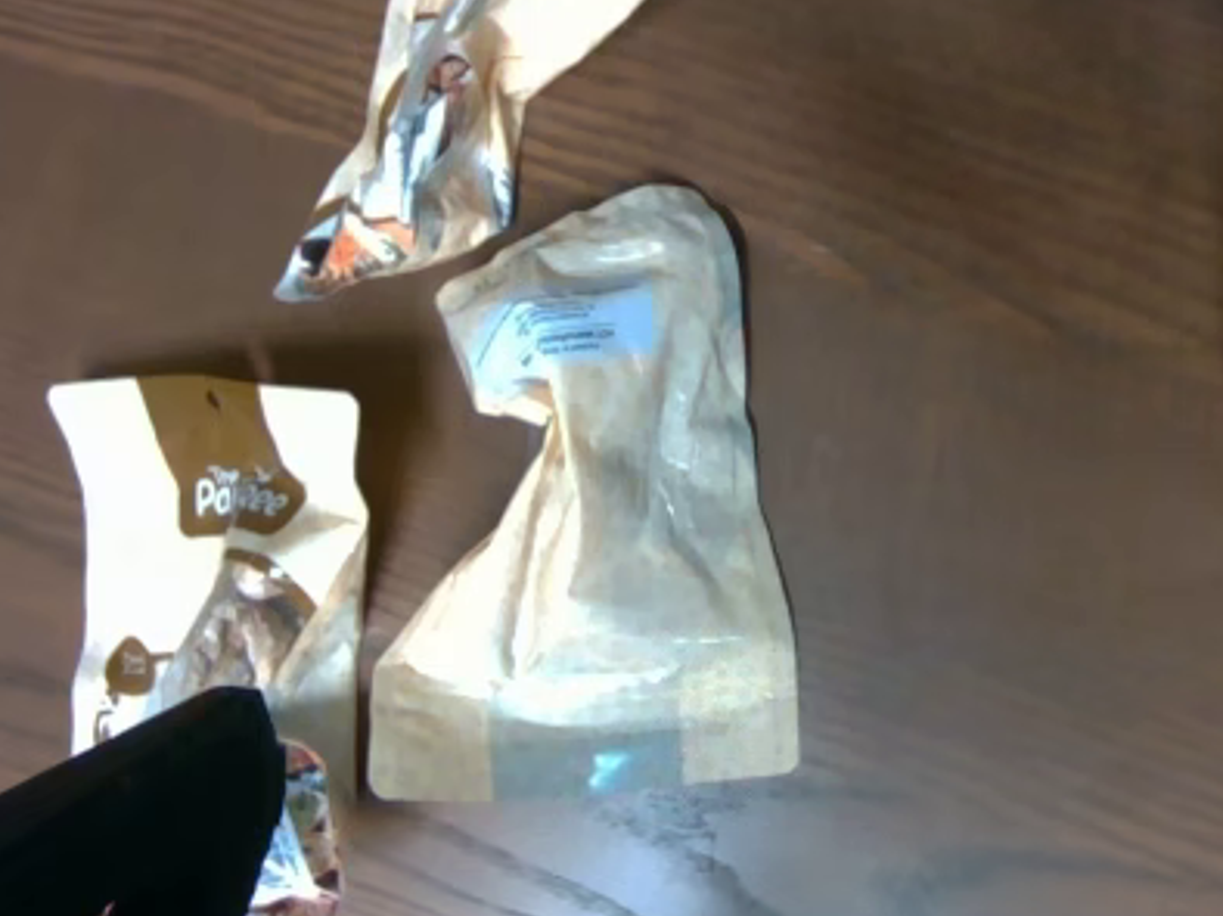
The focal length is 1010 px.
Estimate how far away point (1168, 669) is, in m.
0.377
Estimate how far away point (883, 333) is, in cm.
39.6
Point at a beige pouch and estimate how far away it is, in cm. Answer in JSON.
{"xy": [225, 504], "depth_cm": 38.9}
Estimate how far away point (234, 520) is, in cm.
38.1
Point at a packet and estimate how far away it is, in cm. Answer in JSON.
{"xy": [582, 675], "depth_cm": 36.1}
